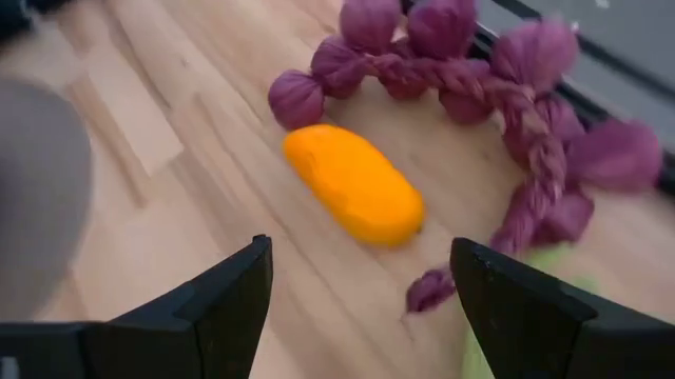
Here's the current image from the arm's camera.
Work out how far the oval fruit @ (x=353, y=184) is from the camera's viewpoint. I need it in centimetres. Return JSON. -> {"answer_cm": 23}
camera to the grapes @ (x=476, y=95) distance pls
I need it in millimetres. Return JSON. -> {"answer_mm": 237}
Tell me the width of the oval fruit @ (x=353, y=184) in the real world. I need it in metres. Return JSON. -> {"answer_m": 0.05}
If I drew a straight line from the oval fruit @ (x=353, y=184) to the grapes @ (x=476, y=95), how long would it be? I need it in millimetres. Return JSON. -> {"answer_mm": 107}
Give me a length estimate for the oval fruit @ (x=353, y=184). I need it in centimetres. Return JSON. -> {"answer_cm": 11}
